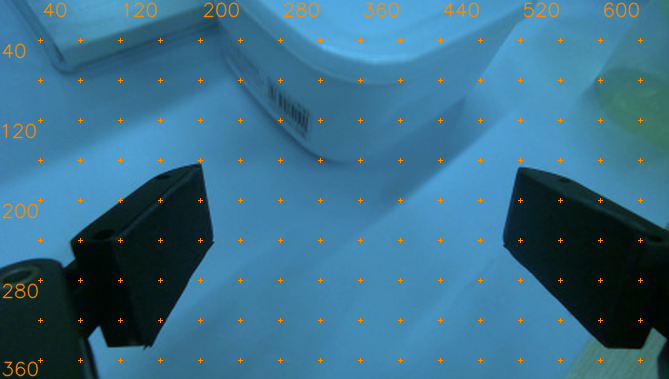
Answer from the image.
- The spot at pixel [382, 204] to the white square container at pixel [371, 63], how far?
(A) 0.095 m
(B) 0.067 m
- (B) 0.067 m
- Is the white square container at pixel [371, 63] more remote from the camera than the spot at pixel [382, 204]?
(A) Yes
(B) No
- (B) No
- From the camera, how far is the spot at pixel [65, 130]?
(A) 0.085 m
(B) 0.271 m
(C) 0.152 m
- (C) 0.152 m
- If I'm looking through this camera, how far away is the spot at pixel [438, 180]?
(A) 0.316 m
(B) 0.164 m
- (B) 0.164 m
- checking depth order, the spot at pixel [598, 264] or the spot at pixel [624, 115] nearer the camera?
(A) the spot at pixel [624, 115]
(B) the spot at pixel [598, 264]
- (B) the spot at pixel [598, 264]
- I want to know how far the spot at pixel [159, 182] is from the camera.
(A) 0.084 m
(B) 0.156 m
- (A) 0.084 m
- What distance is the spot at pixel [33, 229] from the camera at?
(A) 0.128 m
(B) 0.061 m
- (A) 0.128 m
